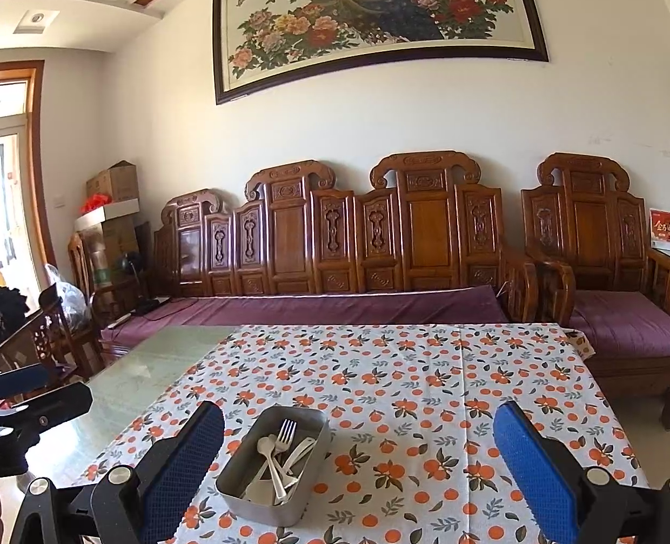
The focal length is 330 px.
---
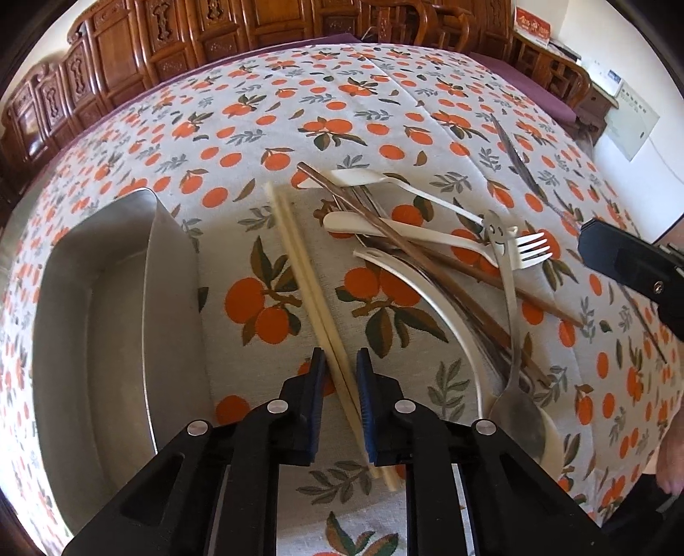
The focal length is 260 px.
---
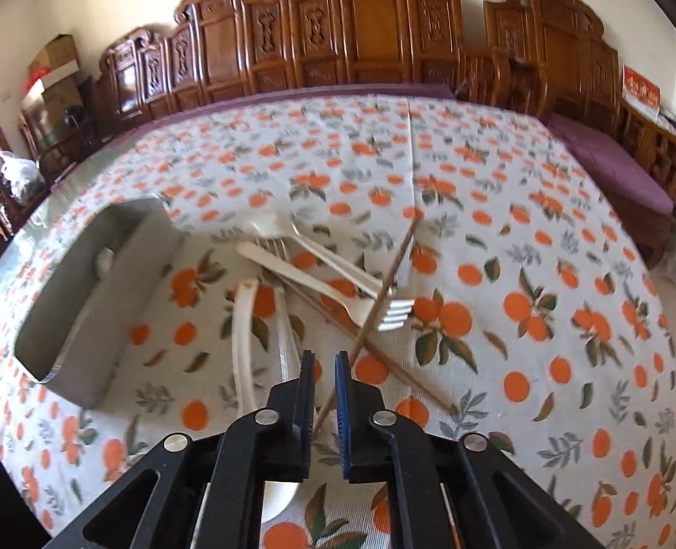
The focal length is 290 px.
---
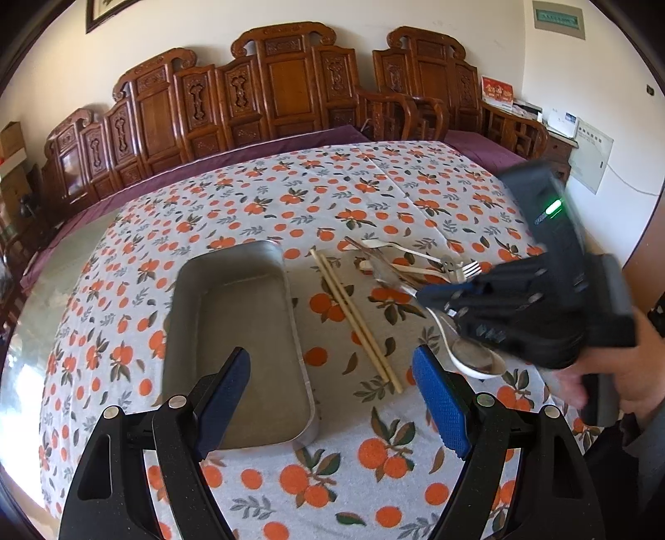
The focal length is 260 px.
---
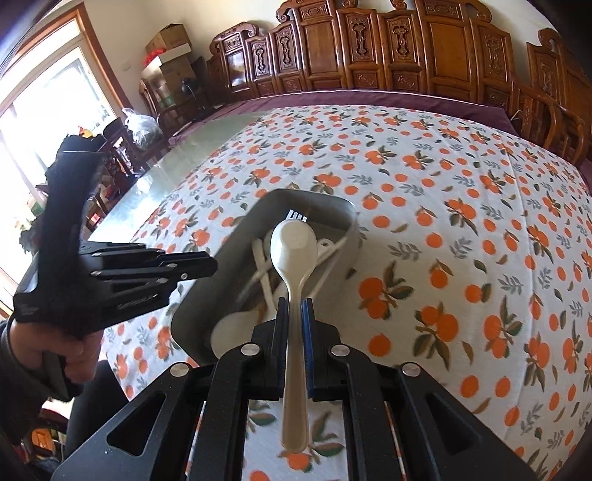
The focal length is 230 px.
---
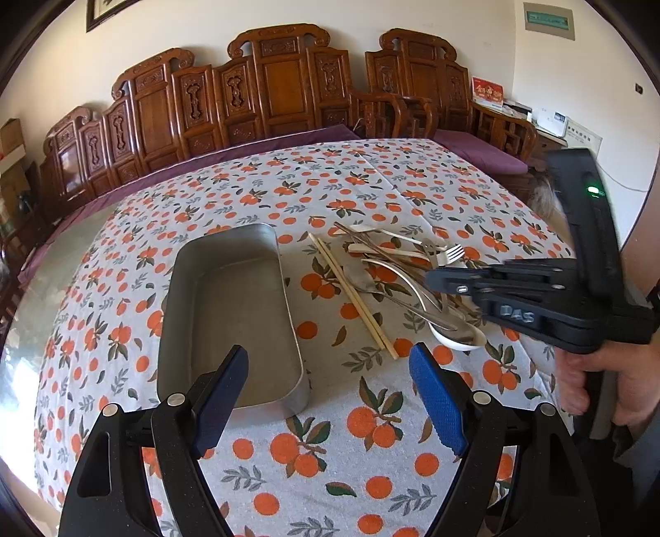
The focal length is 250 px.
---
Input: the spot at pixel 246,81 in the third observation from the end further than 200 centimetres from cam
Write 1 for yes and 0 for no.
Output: 0
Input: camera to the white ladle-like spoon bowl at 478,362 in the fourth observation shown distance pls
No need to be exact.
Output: 19 centimetres
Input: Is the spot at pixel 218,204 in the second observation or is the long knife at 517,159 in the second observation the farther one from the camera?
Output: The long knife at 517,159 in the second observation
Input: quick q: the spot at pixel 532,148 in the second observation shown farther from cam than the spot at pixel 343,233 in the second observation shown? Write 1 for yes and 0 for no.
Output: 1
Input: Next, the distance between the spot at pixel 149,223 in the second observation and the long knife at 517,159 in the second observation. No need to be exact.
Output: 33 centimetres
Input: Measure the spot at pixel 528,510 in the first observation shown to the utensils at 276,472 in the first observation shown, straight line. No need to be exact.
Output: 37 centimetres
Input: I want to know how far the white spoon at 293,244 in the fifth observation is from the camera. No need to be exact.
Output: 14 centimetres
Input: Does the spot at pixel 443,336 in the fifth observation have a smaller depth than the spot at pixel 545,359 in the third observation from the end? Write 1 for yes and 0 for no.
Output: 0
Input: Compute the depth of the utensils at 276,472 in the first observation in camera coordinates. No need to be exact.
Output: 42 centimetres
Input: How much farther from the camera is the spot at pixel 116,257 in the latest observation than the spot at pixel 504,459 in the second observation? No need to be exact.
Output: 31 centimetres
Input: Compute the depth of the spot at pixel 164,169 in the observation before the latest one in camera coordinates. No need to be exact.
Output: 64 centimetres
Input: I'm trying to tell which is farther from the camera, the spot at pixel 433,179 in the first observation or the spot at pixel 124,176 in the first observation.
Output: The spot at pixel 124,176 in the first observation
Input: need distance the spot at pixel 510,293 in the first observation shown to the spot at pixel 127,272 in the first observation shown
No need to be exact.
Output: 212 centimetres
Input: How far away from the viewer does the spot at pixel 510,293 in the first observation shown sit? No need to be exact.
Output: 114 centimetres
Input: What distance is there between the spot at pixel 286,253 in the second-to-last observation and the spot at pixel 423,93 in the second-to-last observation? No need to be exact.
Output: 121 centimetres
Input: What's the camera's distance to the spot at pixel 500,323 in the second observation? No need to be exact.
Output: 14 centimetres
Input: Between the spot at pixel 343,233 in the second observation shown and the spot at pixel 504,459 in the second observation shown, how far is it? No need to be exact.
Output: 14 centimetres
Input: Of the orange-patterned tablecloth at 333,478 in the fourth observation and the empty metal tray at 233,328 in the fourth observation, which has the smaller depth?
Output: The orange-patterned tablecloth
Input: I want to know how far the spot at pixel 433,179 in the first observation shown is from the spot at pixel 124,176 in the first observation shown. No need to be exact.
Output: 204 centimetres
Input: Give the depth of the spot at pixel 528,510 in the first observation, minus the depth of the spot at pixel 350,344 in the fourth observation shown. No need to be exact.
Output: 5 centimetres
